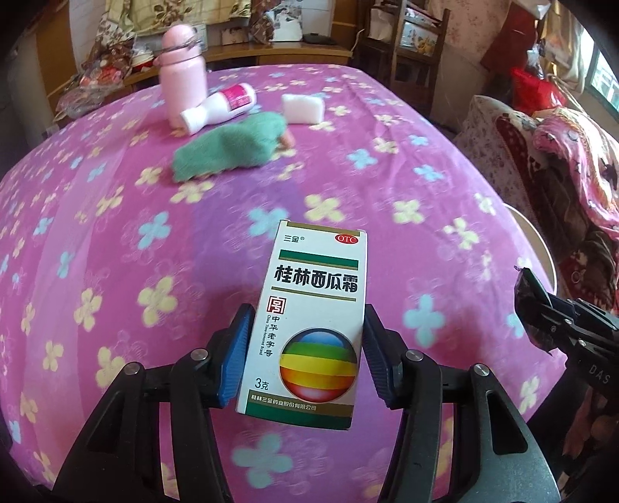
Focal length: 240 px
Operator: Which sits further from the lens, the white block at [302, 108] or the green cloth at [228, 145]?
Robot: The white block sits farther back.
Operator: whats closer to the camera the white medicine box at [317, 286] or the pink flask at [182, 74]
Robot: I'd say the white medicine box.
Operator: Camera-wise, the pink flowered tablecloth at [116, 240] or the surface at [336, 353], which is closer?
Robot: The surface at [336, 353] is closer to the camera.
Operator: Depth check: which is nearer the camera, the surface at [428, 168] or the surface at [188, 346]?
Robot: The surface at [188, 346] sits closer.
Operator: Find the real distance, not the image one, between the pink flowered tablecloth at [116, 240] and the white block at [302, 108]. A rough figure will do.
Robot: Estimated: 11 inches.
Operator: Distance of the green cloth at [228, 145] relative to the white medicine box at [317, 286]? A rough figure will do.
Robot: Best guess: 7 inches.
Operator: Depth-wise, the surface at [215, 91] or the surface at [344, 64]: which comes first?
Robot: Closer: the surface at [215, 91]
